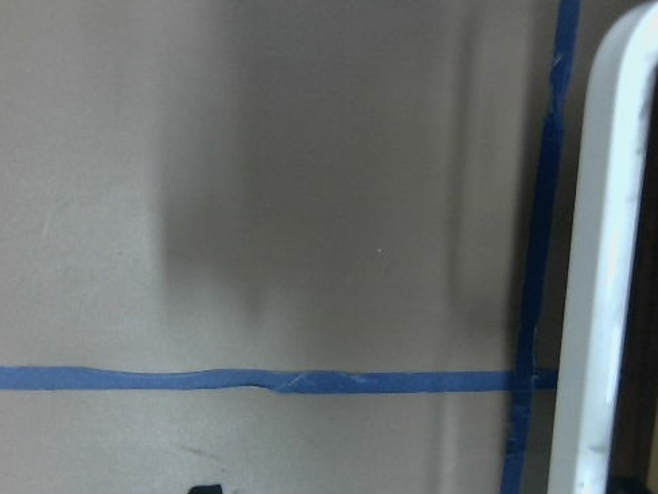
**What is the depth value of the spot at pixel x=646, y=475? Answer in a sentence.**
Its depth is about 19.1 cm.

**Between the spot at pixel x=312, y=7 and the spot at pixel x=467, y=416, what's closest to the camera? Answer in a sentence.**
The spot at pixel x=312, y=7 is closer to the camera.

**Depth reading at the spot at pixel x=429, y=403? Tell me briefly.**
28.8 cm, roughly.

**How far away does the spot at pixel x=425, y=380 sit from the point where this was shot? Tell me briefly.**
Roughly 28.6 cm from the viewpoint.

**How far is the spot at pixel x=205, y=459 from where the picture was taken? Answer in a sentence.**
Its depth is about 27.6 cm.

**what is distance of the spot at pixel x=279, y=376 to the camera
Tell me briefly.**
Roughly 27.5 cm from the viewpoint.

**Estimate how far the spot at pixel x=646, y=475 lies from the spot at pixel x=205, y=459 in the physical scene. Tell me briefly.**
Straight line: 17.9 cm.

